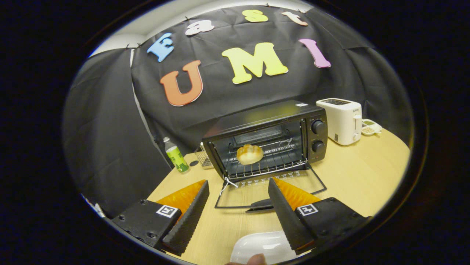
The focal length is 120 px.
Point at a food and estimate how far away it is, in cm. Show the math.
Position in the image: (249, 154)
Endpoints: (236, 154), (263, 154)
Size in the image = 263 − 236 = 27 px
Physical size ≈ 7.3 cm
Distance from the camera = focal length × physical size / size in the image = 120 × 7.3 / 27 = 32.4 cm
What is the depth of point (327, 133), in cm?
25.0
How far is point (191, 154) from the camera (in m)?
0.710
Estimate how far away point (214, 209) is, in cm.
26.4
